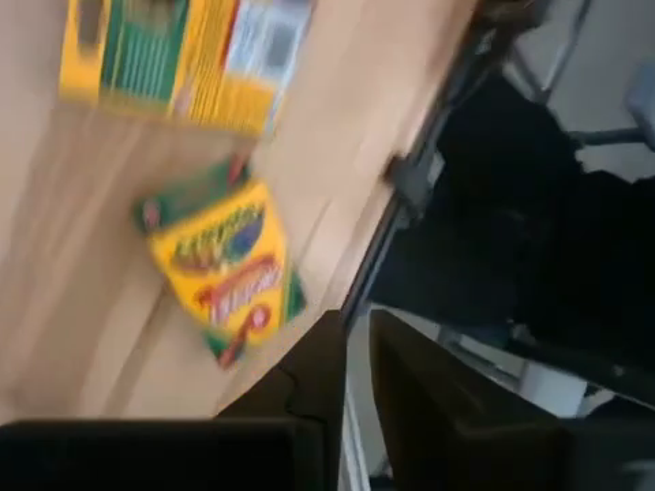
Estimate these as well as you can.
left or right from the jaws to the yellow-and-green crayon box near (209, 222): left
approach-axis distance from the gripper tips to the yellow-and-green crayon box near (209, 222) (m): 0.134
